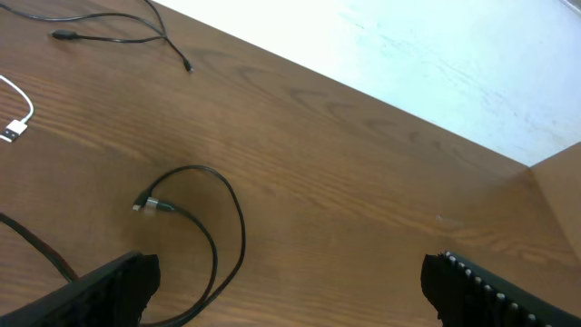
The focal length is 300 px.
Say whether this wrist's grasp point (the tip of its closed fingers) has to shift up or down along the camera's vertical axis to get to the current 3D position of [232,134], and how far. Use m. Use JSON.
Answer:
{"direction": "up", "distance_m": 0.082}

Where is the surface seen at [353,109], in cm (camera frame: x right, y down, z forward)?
(14.0, -12.6, 67.8)

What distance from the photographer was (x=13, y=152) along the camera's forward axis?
330 mm

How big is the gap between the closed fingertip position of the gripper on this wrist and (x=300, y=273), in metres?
0.339

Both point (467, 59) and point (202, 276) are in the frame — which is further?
point (467, 59)

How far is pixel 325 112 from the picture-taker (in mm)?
625

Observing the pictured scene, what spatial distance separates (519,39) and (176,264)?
770mm

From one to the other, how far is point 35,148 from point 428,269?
16.86 inches

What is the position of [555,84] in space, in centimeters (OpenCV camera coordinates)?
(62.9, -19.2, 69.9)

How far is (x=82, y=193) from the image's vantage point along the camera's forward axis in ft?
1.115

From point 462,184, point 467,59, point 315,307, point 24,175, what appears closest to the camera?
point 24,175

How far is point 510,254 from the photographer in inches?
26.14

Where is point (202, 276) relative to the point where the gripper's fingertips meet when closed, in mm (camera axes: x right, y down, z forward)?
(-106, 101, 258)

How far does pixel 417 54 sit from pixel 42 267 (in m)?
0.718

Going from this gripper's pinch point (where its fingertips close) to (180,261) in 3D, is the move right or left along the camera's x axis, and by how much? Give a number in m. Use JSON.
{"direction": "left", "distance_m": 0.133}

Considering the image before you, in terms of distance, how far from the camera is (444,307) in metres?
0.085

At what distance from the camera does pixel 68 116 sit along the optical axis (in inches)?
14.91

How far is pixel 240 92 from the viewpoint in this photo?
0.542 m

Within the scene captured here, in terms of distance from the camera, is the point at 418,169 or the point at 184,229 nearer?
the point at 184,229

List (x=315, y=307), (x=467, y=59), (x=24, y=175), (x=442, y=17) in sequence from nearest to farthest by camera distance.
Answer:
(x=24, y=175) → (x=315, y=307) → (x=442, y=17) → (x=467, y=59)

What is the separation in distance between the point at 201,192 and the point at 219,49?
1.026 ft

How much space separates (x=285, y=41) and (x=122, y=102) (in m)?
0.352

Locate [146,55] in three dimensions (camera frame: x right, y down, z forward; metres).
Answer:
(-0.243, -0.180, 0.488)

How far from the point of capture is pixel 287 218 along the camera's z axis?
1.472 feet

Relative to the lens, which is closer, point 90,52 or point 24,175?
point 24,175

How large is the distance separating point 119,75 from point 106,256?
0.896ft

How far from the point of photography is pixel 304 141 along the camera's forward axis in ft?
1.807
